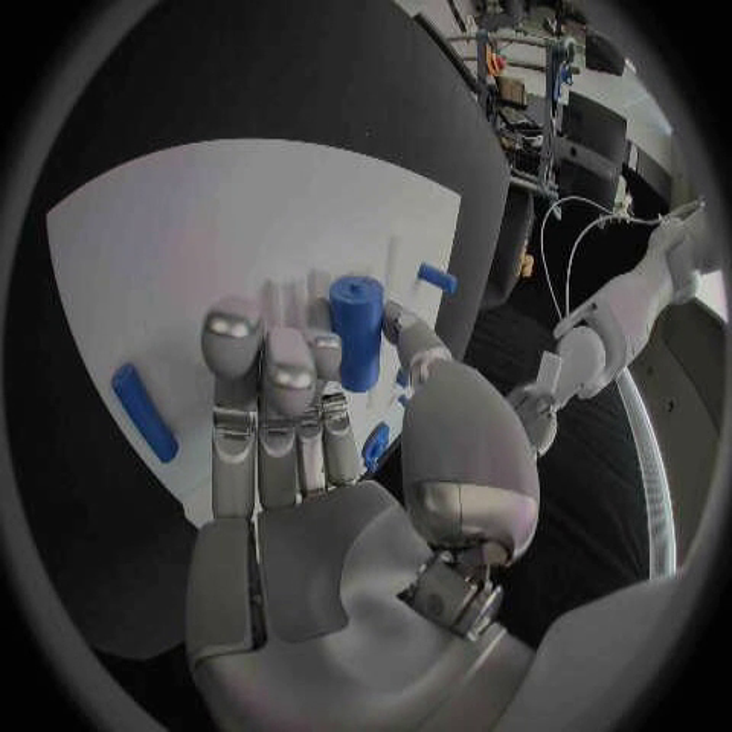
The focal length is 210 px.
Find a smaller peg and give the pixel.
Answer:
[438,278]

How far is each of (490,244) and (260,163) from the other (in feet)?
1.853

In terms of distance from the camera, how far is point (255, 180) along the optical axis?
81 millimetres

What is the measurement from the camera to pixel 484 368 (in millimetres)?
1347

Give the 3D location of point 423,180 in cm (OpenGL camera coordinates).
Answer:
(6.4, 14.7, -16.6)

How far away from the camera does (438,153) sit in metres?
0.167

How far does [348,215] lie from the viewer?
0.424ft

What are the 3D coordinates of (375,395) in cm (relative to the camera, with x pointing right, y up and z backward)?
(2.3, -3.3, -27.0)

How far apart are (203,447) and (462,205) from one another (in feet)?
1.258

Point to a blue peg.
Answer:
[144,414]

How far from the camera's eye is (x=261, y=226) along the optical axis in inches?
3.69

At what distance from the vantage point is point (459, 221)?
0.263 metres

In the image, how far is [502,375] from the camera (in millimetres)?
1301

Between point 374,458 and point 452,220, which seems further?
point 374,458

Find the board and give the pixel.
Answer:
[183,244]

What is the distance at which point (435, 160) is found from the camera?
0.554ft

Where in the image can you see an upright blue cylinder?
[357,330]

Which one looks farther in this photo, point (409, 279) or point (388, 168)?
point (409, 279)

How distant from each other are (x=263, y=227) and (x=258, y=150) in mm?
34

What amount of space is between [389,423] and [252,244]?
0.325m

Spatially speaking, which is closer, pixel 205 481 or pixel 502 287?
pixel 205 481
